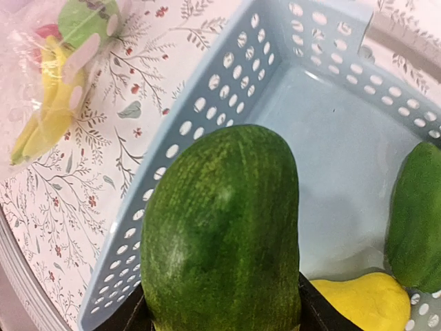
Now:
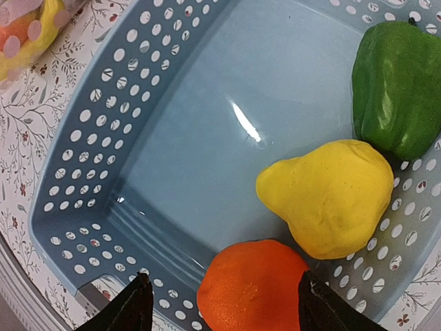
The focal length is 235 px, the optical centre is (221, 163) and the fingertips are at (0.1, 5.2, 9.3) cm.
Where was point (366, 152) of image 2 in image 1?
[388, 306]
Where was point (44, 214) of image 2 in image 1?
[93, 315]
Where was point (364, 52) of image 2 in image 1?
[411, 184]
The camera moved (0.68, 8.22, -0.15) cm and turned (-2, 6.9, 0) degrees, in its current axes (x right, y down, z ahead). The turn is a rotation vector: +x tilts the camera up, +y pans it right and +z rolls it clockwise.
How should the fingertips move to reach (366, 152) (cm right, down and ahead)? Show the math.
Same point in image 1: (388, 306)
Lens distortion: too large to triangulate
Depth by eye ≈ 10.9 cm
Right of the camera ≈ 7.7 cm
Down from the camera ≈ -0.6 cm
Offset = (right, down, depth) - fingertips = (7.7, -0.6, 10.9) - (0.1, 5.2, 9.3) = (7.6, -5.8, 1.6) cm
Between the fingers? no
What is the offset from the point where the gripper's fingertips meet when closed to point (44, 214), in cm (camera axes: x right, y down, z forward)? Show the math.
Same point in image 1: (93, 315)
Lens distortion: too large to triangulate
Depth by eye ≈ 13.6 cm
Right of the camera ≈ -13.0 cm
Down from the camera ≈ 3.7 cm
Offset = (right, down, depth) - fingertips = (-13.0, 3.7, 13.6) - (0.1, 5.2, 9.3) = (-13.1, -1.5, 4.3) cm
Between the fingers? no
